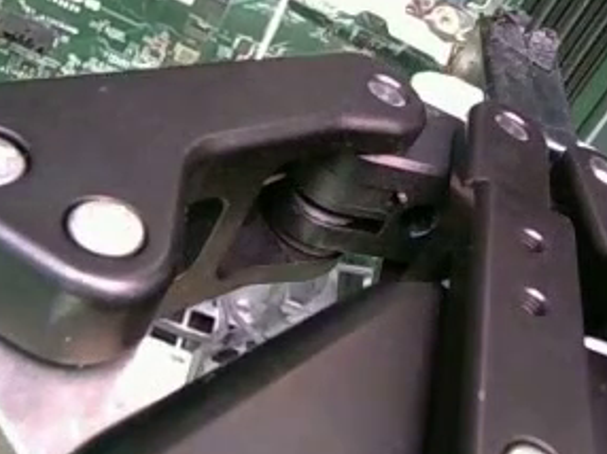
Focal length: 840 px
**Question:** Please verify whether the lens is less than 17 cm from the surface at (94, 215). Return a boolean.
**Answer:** true

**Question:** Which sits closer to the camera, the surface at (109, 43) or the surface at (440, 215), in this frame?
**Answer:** The surface at (440, 215) is closest.

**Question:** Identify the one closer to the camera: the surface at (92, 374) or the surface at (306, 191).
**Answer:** Should be the surface at (92, 374).

